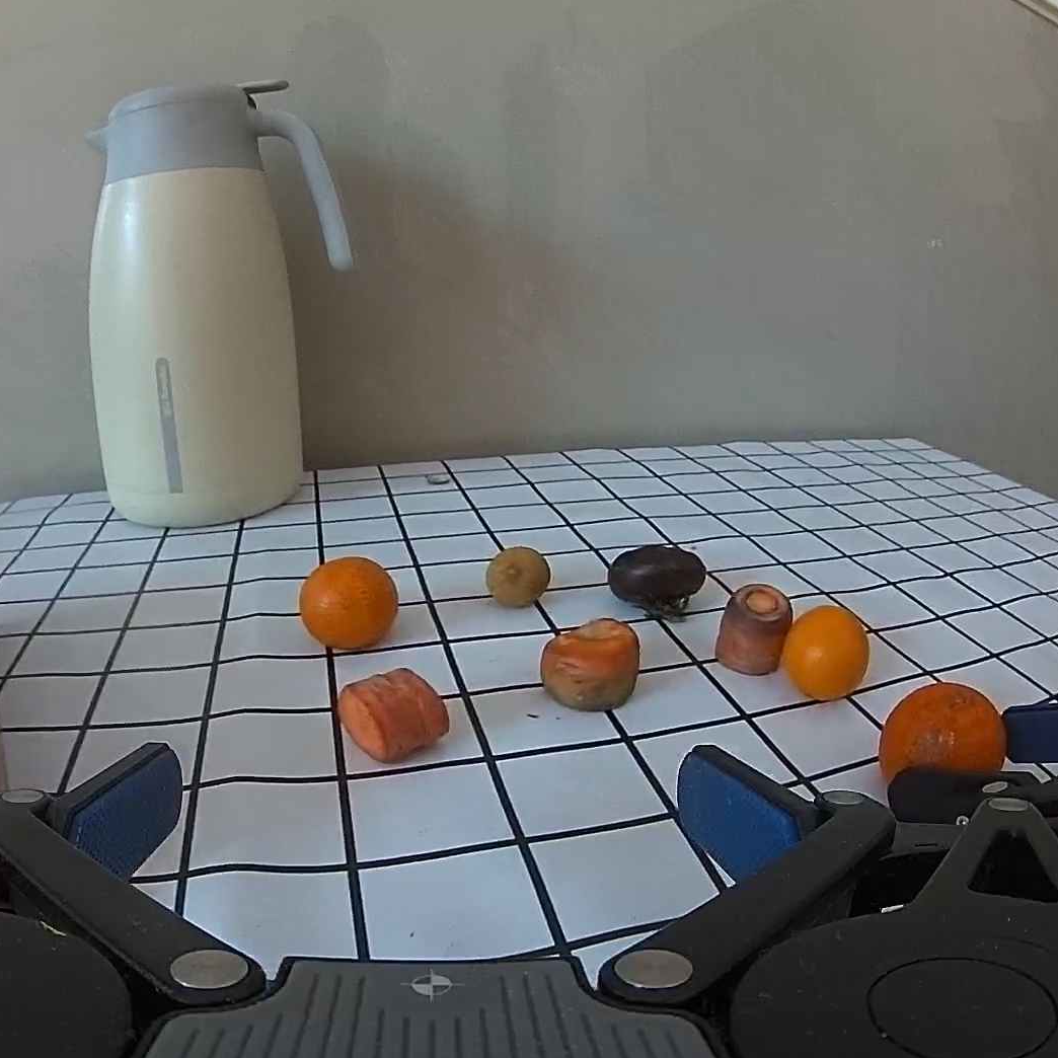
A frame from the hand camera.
Q1. Is the dark wrinkled fruit at (655, 579) small enough across to fit a 2 centimetres opening? (Y/N)
A1. N

Q2. Is the small orange fruit at (351, 597) small enough across to fit a 8 centimetres opening? (Y/N)
A2. Y

Q3. Report the point-to-point distance between the small orange fruit at (351, 597) and the dark wrinkled fruit at (655, 579). In cm, please. Round it. Number only.
A3. 13

